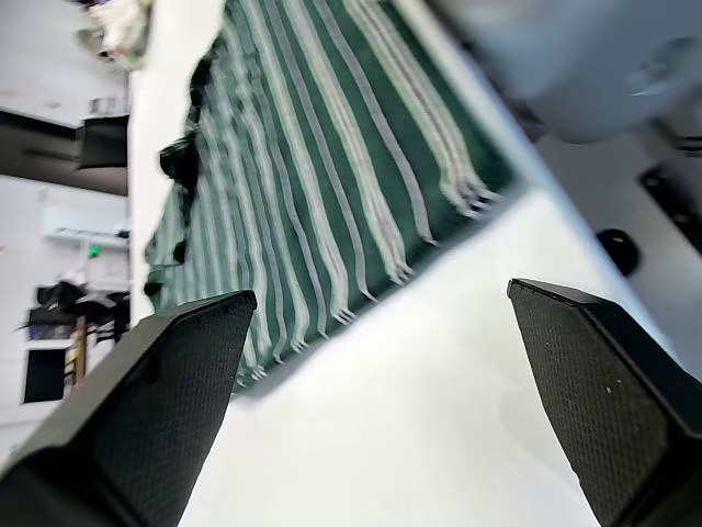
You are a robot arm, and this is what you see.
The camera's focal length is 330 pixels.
the shirt at 297,187 range from camera: 204 millimetres
greater camera distance (the spot at 509,226, the spot at 399,342): The spot at 399,342
the spot at 607,387 distance from viewpoint: 60 millimetres
line length the spot at 607,387 to the shirt at 297,187: 183 millimetres
